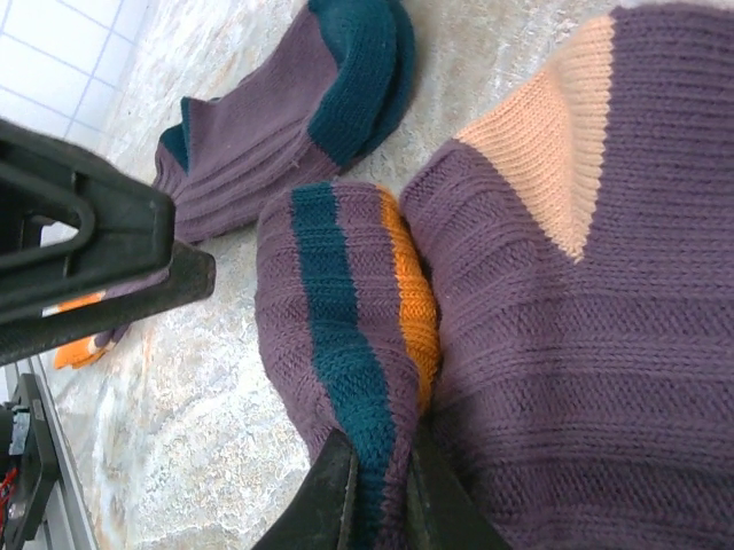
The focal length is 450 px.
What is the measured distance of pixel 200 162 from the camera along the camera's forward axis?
0.781 ft

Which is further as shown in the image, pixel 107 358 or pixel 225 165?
pixel 107 358

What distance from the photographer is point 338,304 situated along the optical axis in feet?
0.32

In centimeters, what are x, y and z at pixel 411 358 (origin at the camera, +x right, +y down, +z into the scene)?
(0.8, 1.7, 9.0)

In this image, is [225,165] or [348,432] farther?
[225,165]

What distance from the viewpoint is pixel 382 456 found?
0.238ft

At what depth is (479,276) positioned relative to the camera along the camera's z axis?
91 millimetres

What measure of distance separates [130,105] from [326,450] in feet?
1.74

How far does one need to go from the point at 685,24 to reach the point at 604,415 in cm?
6.4

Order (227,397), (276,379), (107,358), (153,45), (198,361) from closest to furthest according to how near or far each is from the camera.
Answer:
(276,379) < (227,397) < (198,361) < (107,358) < (153,45)

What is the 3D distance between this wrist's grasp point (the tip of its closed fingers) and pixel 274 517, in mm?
70

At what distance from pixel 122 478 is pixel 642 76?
0.27 metres

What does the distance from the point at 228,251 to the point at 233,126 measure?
63mm

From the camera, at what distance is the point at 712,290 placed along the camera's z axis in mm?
71

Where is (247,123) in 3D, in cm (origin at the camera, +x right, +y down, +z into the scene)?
(-6.0, -7.3, 21.5)

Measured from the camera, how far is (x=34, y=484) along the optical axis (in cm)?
30.4

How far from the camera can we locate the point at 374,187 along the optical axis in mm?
107

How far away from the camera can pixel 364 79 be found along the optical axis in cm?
13.7

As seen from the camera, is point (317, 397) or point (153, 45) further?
point (153, 45)

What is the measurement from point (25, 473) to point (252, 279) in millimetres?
285

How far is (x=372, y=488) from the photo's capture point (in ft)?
0.23

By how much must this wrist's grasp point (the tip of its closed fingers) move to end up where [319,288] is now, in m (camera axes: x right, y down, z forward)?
(-0.013, -0.032, 0.003)

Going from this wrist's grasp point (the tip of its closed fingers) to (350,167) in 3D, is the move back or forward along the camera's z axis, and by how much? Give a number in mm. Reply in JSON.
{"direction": "forward", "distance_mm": 67}

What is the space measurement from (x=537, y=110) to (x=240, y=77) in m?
0.23

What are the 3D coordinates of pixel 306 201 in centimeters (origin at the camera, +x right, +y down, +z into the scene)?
(-1.5, -1.7, 10.5)

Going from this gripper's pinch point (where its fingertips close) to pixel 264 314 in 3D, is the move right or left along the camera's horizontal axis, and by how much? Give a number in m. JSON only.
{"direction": "left", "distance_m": 0.026}

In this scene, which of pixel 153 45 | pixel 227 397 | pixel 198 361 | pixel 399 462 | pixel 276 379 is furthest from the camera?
pixel 153 45
